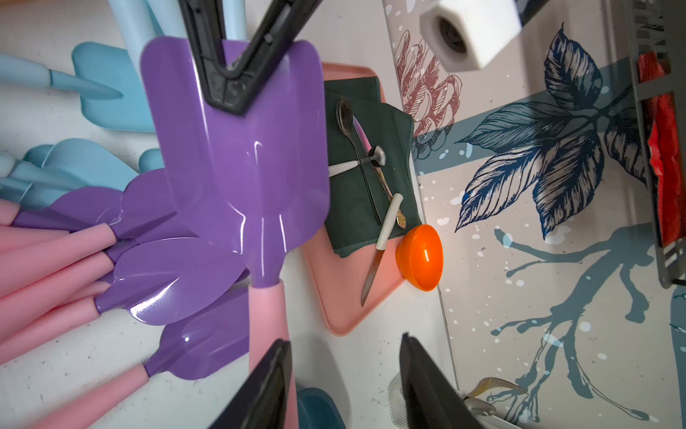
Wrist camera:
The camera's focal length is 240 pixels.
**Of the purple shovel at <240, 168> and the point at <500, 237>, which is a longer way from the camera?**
point at <500, 237>

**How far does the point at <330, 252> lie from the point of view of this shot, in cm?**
36.5

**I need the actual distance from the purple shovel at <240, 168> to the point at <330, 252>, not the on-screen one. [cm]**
26.0

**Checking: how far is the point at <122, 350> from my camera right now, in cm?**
21.1

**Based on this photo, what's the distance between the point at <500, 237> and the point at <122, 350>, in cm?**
61.1

